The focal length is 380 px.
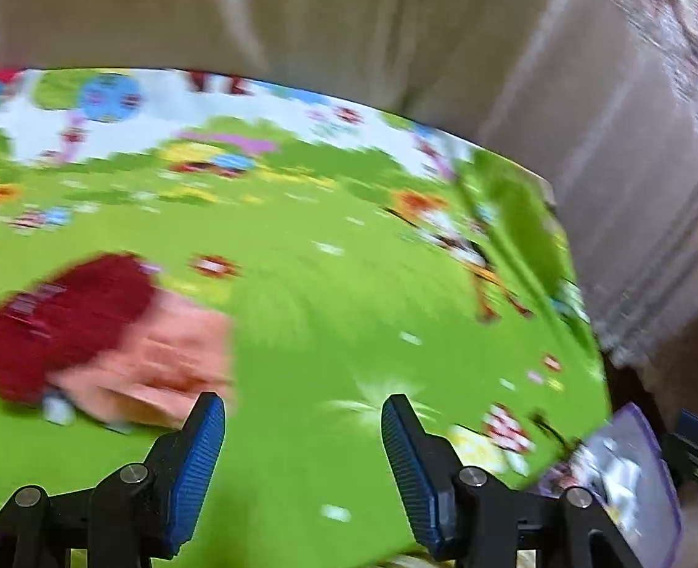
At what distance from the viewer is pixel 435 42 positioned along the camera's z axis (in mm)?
543

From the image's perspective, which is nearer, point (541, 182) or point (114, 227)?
point (114, 227)

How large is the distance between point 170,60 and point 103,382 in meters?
0.497

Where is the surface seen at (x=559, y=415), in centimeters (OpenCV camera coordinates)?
(23.8, 14.0, 35.7)

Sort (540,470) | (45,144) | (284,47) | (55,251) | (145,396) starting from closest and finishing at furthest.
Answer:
(145,396) → (55,251) → (540,470) → (45,144) → (284,47)

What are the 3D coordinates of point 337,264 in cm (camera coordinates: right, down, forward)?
(-1.2, -2.0, 38.4)

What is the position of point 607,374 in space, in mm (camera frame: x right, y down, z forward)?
(1374, 444, 1614)

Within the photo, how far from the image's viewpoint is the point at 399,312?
14.53 inches

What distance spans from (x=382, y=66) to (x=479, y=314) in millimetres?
444

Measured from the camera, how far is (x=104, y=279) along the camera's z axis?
0.632 feet

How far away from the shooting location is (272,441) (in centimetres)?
23.3

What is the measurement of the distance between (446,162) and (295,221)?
378 millimetres

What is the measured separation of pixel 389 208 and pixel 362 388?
29.2 cm

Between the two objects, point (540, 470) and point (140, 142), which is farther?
point (140, 142)

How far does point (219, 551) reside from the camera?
0.556ft

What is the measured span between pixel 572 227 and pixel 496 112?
0.405 metres

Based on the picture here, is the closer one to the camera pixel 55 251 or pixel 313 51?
pixel 55 251

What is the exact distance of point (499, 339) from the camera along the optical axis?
0.404 metres

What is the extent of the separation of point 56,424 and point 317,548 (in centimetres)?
18.3

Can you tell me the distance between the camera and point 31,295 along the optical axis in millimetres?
165

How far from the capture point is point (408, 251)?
45.2 centimetres

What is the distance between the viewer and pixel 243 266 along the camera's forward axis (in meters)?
0.335

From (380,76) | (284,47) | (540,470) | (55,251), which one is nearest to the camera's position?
(55,251)
